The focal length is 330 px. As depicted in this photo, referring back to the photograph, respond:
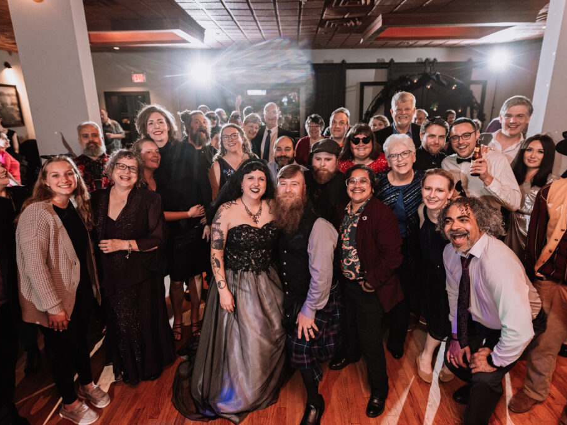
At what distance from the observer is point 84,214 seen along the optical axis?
2.25m

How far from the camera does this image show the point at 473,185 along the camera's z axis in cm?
273

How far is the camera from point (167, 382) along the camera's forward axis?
2.65 m

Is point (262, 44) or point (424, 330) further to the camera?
point (262, 44)

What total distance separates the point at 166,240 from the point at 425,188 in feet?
6.27

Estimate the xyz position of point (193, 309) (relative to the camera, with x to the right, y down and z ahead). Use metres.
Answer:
(-0.89, 0.96, 3.24)

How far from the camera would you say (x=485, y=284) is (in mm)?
1820

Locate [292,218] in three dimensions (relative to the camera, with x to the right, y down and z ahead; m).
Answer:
(0.06, 0.04, 2.15)

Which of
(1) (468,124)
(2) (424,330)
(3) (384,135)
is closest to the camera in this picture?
(1) (468,124)

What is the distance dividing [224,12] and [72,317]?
5.70m

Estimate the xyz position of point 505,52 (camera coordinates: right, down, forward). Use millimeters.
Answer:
(6614, -4759, 9589)

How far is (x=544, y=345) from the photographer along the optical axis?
2205 mm

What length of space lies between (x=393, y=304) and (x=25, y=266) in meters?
2.30

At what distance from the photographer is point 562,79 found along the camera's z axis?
3.31 m

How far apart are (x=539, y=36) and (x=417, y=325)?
9319 millimetres

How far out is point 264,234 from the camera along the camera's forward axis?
89.4 inches

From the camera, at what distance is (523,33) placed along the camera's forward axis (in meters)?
8.09

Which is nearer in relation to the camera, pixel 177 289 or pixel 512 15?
pixel 177 289

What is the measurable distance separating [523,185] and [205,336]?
2.91 m

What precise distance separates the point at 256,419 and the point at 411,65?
1060 cm

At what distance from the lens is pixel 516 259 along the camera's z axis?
179cm

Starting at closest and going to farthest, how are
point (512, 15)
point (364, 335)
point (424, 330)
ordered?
1. point (364, 335)
2. point (424, 330)
3. point (512, 15)

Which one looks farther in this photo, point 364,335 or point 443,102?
point 443,102
